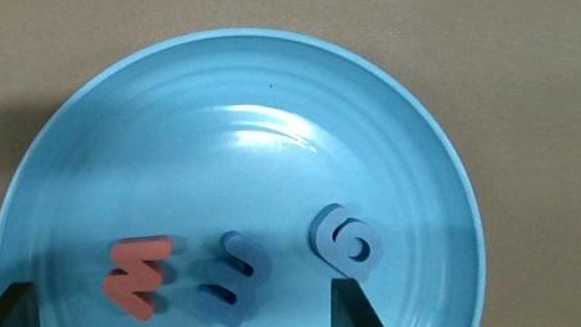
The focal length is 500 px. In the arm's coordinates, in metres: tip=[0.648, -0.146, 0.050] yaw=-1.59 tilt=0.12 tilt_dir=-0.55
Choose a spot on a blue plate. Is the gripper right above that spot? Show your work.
Blue plate: at (213, 132)
Where the gripper would land: (185, 244)
Offset right in the image ≈ 0.013 m
Offset up in the image ≈ 0.047 m
Image right, in the arm's axes = (cos(yaw), sin(yaw)) = (cos(-1.59), sin(-1.59)) = (-0.019, -1.000)
Image up, in the arm's axes = (-sin(yaw), cos(yaw)) = (1.000, -0.019)
Move = offset right * image right + offset up * image up = 0.013 * (-0.019, -1.000) + 0.047 * (1.000, -0.019) = (0.047, -0.014) m
Goal = tip + move = (0.648, -0.146) + (0.047, -0.014) = (0.695, -0.160) m
Length of the move = sqrt(0.047^2 + (-0.014)^2) = 0.049 m
Lined up (within 0.02 m)? 0.049 >= 0.02, so no
